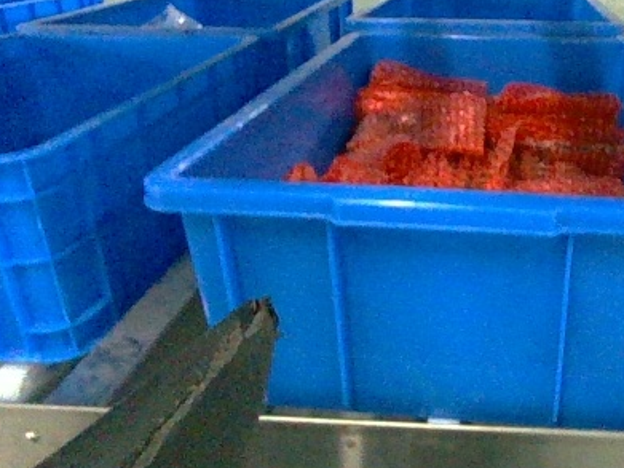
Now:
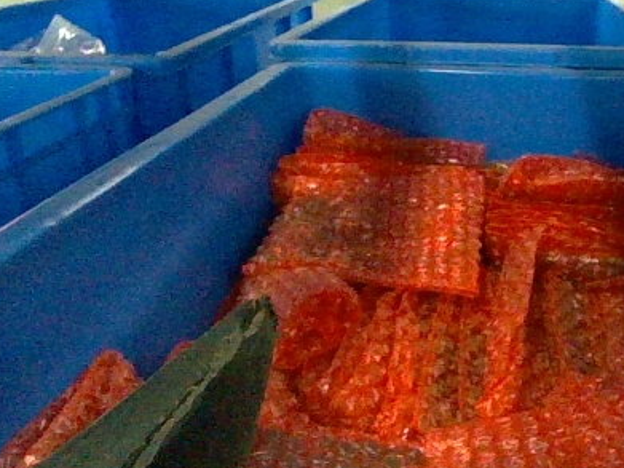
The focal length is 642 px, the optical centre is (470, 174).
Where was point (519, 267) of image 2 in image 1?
[506, 140]
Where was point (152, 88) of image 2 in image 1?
[270, 51]
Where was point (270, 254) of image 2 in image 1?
[362, 137]
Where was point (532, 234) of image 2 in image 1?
[514, 126]
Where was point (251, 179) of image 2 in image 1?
[341, 103]
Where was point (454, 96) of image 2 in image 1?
[466, 54]
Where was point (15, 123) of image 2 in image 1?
[215, 61]
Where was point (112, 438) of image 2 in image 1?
on the gripper
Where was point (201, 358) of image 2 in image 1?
on the gripper
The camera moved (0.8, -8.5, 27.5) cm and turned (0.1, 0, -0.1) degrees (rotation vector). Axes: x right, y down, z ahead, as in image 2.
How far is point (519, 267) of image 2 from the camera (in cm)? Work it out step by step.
Same point in image 1: (506, 140)
Lens distortion: small
Corrected for the turn = (506, 140) rotated by (-0.1, 0, 0.1) degrees = (506, 141)
Shift in y = 141 - 267 = -126 px
Pixels from centre = 141 - 174 = -33 px
Depth = (focal length · move down - pixels from centre · move ahead) / shift = (642 · (-8.5) - (-33) · 27.5) / (-126) = (-5457 - (-907.5)) / (-126) = -4549.5 / (-126) = 36.1 cm
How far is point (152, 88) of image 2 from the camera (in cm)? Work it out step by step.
Same point in image 1: (270, 51)
Lens distortion: small
Corrected for the turn = (270, 51) rotated by (-0.1, 0, 0.1) degrees = (270, 52)
Shift in x = 270 - 152 = 118 px
Pixels from centre = 270 - 470 = -200 px
Depth = (focal length · move right - pixels from centre · move ahead) / shift = (642 · 0.8 - (-200) · 27.5) / 118 = (513.6 - (-5500)) / 118 = 6013.6 / 118 = 51.0 cm
